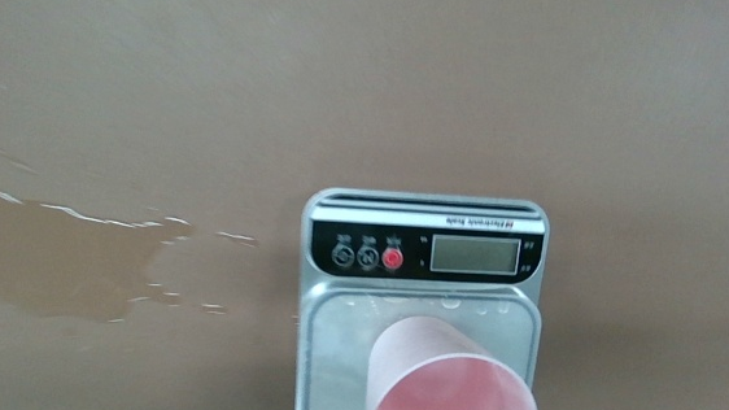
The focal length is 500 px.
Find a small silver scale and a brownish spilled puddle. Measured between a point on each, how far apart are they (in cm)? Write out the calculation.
Small silver scale: pixel (336, 397), depth ≈ 30.4 cm
Brownish spilled puddle: pixel (60, 260), depth ≈ 29.8 cm
Offset across the image ≈ 18.5 cm
Depth offset = 30.4 − 29.8 = 0.6 cm
Total distance = √(offset across the image² + depth offset²) = √(18.5² + 0.6²) = 18.5 cm
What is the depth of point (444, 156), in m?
0.307
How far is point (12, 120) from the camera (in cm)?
27.7
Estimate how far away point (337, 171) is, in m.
0.303
